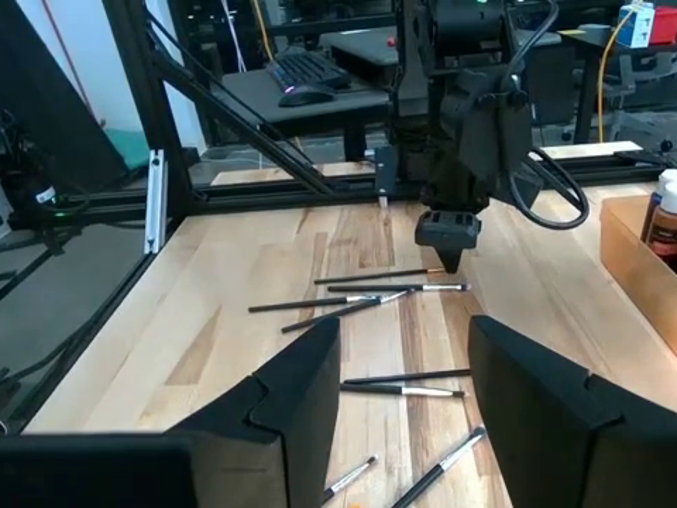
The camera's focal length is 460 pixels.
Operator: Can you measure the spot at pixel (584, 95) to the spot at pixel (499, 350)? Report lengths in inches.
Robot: 103.2 inches
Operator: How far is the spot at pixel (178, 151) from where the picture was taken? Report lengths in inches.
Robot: 26.6 inches
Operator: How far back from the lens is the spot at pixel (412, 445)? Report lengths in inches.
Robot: 12.9 inches
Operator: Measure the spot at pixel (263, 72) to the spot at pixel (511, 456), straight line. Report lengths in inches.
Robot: 57.8 inches
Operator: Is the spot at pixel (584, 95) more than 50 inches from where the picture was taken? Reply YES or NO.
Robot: YES
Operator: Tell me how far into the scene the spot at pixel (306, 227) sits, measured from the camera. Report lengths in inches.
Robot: 25.4 inches
